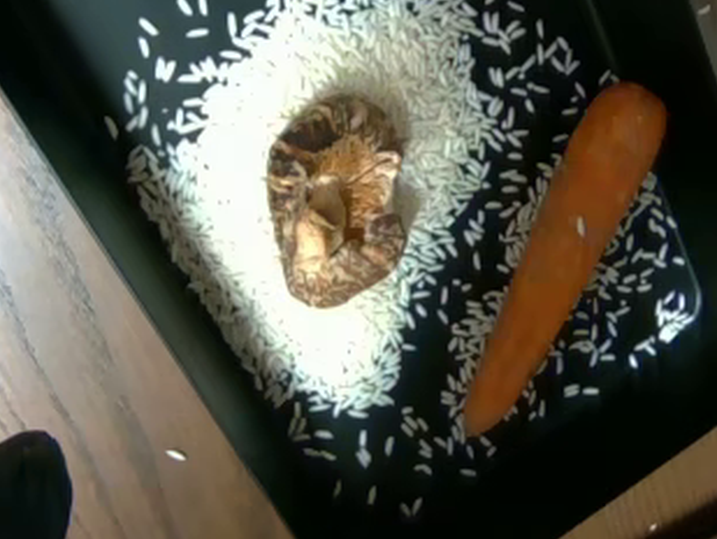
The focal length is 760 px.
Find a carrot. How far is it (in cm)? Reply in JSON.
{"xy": [602, 168], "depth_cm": 25.2}
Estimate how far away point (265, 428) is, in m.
0.257
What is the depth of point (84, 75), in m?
0.220
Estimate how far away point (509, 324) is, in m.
0.263
